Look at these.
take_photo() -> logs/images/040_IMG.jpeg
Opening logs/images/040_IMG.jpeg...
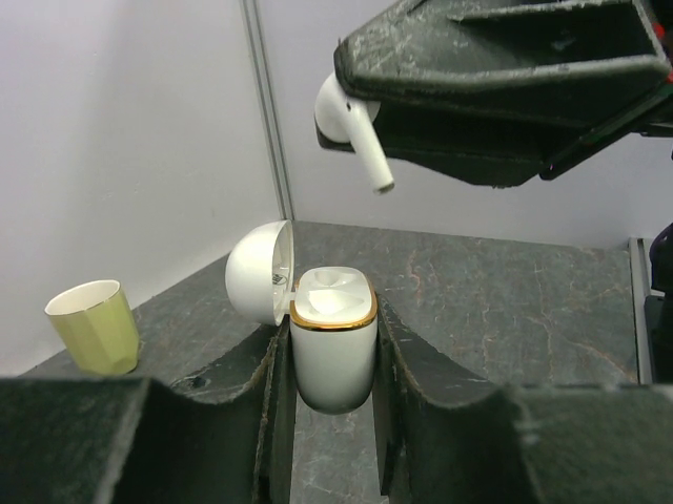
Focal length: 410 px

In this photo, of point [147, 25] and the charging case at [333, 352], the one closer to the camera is the charging case at [333, 352].
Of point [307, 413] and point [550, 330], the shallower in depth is point [307, 413].
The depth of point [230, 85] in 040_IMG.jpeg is 0.86 m.
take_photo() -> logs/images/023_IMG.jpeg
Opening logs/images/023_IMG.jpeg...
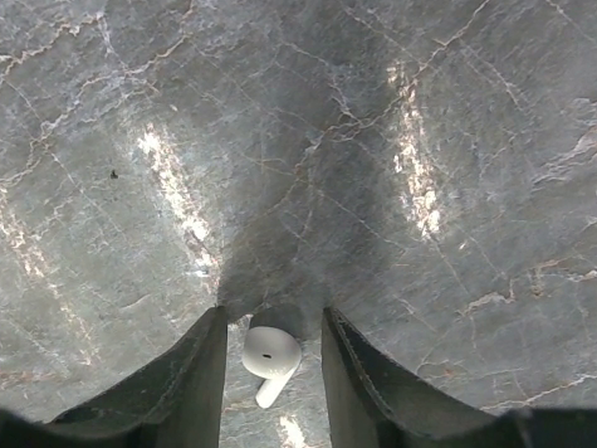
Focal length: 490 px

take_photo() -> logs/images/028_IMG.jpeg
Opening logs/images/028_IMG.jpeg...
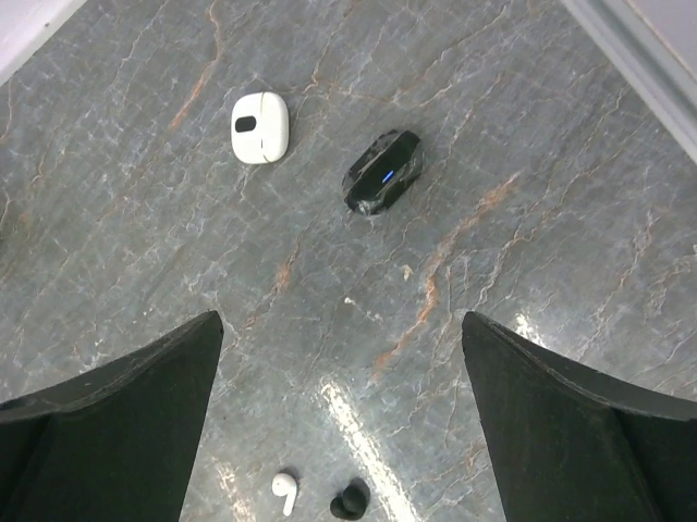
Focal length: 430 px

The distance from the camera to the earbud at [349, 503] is 0.30 m.
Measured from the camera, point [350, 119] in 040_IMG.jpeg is 0.09 m away.
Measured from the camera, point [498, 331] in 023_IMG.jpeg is 0.15 m away.
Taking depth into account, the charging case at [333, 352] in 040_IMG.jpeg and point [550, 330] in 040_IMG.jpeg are 0.48 m apart.
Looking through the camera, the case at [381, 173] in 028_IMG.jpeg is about 0.29 m away.
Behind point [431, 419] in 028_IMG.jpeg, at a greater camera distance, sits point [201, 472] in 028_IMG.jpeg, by 0.05 m.
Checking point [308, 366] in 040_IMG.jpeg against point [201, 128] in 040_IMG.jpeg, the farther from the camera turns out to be point [201, 128] in 040_IMG.jpeg.
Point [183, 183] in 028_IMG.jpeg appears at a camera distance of 0.36 m.
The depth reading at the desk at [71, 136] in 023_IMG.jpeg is 0.13 m.
